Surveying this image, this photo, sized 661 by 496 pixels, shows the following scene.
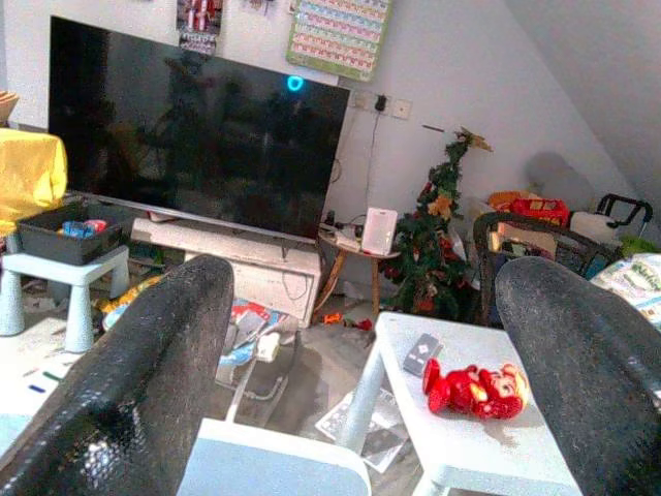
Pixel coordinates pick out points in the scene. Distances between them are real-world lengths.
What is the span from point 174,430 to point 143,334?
0.017 metres

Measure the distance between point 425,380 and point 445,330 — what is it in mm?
298

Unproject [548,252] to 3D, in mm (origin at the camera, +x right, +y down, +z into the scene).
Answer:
(843, 36, 1625)

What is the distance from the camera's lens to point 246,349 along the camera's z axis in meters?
1.064

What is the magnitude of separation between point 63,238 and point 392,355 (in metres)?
1.061

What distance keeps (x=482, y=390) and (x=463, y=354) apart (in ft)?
0.789

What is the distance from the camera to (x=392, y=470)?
3.971ft

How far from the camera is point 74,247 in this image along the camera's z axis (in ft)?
4.262

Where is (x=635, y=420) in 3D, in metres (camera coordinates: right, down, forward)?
(0.044, 0.026, 0.061)

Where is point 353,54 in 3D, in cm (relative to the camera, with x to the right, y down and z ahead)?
(9.6, -81.3, 180.4)

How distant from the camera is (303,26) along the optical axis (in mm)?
1751

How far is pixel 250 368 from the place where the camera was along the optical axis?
1093mm

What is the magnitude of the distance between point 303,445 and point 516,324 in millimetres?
365

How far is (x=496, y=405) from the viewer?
757mm

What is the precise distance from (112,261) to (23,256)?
0.247 metres

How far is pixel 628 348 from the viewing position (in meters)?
0.064

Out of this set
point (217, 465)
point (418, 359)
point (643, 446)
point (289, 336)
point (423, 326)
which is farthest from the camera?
point (289, 336)

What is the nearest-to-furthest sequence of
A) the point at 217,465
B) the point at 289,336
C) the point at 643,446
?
the point at 643,446 → the point at 217,465 → the point at 289,336

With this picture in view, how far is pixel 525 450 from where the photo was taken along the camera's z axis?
735mm

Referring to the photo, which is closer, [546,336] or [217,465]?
[546,336]

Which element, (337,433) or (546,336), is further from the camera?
(337,433)

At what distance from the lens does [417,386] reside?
0.838 meters

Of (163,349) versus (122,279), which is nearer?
(163,349)
